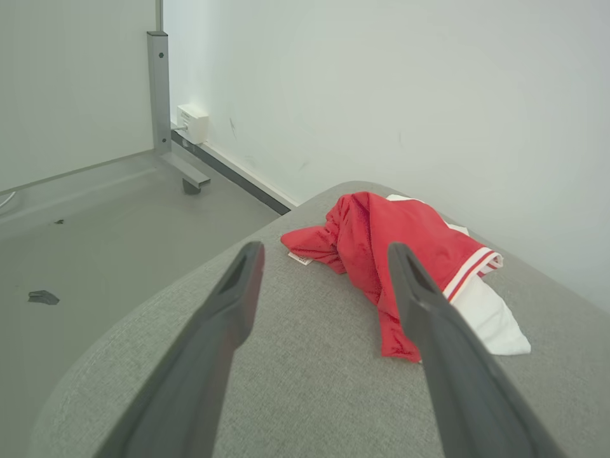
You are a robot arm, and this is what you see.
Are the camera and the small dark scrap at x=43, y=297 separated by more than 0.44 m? yes
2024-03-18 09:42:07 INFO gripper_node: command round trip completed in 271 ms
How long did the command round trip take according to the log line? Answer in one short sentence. The command round trip took 271 ms.
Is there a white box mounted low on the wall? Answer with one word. Yes
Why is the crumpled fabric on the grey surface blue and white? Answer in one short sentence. The crumpled fabric is actually red and white, not blue and white.
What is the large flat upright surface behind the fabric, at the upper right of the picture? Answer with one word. Wall
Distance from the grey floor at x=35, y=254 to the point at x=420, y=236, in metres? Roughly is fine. 0.79 m
